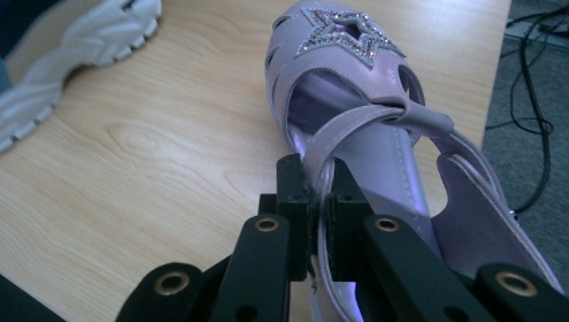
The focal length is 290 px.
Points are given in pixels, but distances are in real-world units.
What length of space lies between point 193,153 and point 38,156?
114mm

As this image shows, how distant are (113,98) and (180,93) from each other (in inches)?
2.08

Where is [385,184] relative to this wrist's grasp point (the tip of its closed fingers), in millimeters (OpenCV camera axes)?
(36, 2, 14)

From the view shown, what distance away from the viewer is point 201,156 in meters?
0.190

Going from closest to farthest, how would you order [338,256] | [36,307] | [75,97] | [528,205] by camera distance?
[338,256] → [36,307] → [75,97] → [528,205]

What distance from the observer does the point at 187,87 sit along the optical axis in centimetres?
21.8

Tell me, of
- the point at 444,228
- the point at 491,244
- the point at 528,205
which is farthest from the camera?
the point at 528,205

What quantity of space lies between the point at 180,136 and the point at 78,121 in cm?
8.3

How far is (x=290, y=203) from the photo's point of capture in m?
0.079

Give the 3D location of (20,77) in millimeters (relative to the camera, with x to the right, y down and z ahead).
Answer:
(-179, -58, 197)

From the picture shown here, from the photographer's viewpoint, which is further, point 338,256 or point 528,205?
point 528,205

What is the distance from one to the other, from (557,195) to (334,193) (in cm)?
96.3

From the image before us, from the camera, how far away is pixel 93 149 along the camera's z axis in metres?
0.200

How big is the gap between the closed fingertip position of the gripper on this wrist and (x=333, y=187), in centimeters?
2.8

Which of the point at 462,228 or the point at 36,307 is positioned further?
the point at 36,307

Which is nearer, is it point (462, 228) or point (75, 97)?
point (462, 228)

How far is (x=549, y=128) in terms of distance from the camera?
0.831 m

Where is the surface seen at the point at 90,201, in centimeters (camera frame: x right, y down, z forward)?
(-12.2, 2.6, 18.2)

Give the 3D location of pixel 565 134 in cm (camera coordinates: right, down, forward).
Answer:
(79.8, -7.5, 81.8)

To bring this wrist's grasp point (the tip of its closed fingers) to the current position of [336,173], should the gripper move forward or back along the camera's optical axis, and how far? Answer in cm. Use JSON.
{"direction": "back", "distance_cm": 1.8}

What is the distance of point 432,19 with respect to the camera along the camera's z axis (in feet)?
0.752

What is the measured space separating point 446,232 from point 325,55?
0.291 feet

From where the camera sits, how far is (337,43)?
0.371 ft

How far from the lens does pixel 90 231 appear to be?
0.173 m

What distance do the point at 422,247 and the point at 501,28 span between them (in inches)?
9.37

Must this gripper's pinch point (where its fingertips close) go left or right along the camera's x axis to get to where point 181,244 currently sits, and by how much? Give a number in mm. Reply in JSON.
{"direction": "left", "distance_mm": 66}

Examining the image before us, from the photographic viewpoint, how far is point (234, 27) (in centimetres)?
24.5
